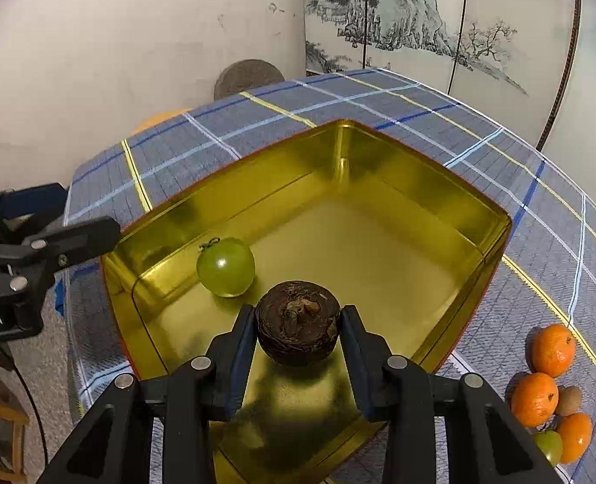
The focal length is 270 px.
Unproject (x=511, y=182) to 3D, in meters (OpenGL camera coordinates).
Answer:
(0.274, 0.078, -0.250)

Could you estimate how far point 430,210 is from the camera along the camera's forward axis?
0.685ft

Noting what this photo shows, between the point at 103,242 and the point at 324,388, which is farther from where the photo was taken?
the point at 324,388

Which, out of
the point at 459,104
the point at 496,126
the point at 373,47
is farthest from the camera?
the point at 373,47

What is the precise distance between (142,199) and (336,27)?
56.89 inches

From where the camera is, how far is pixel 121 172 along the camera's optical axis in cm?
27.8

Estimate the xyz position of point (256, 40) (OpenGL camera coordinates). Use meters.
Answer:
(-0.248, 1.207, -1.232)

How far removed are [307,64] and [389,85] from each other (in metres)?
1.322

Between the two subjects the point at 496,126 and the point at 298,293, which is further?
the point at 496,126

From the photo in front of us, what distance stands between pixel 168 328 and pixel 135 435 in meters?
0.114

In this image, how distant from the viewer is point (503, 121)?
612mm

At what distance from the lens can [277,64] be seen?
1408mm

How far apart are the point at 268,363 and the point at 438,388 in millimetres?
101

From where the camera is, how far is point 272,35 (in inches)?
49.25

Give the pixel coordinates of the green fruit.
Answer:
(551, 446)

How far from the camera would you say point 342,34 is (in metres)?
1.084

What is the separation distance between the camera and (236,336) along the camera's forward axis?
9.2 cm

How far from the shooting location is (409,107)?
36.9 centimetres
